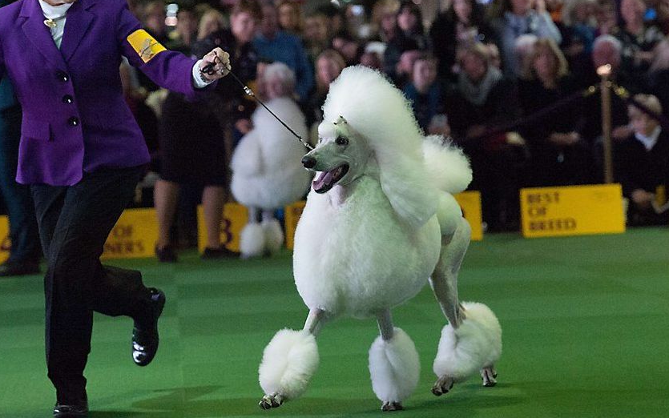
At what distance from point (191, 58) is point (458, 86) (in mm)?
6997

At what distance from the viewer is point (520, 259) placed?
895 centimetres

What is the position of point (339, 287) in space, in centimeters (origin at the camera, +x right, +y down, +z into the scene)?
(2, 29, 393)

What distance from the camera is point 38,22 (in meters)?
4.15

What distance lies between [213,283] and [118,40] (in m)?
4.10

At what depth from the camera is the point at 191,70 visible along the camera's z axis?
4.06 m

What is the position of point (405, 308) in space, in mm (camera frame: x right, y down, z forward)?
(440, 623, 6717)

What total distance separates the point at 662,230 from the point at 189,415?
25.0ft

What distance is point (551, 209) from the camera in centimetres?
1080

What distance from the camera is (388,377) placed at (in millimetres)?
4125

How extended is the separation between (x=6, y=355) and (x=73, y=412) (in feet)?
5.18

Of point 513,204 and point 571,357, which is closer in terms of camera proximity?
point 571,357

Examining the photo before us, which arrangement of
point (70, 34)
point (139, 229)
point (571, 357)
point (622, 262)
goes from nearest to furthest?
point (70, 34) → point (571, 357) → point (622, 262) → point (139, 229)

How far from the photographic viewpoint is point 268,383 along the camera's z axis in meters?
3.98

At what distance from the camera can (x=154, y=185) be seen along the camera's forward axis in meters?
10.6

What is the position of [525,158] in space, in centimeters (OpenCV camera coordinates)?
(198, -52, 1115)

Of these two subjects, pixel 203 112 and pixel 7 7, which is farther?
pixel 203 112

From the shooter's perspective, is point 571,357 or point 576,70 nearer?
point 571,357

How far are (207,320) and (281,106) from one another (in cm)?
291

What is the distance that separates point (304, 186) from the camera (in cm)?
922

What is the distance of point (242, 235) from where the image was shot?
376 inches

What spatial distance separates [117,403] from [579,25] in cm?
922

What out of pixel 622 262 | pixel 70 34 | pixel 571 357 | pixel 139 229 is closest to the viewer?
pixel 70 34
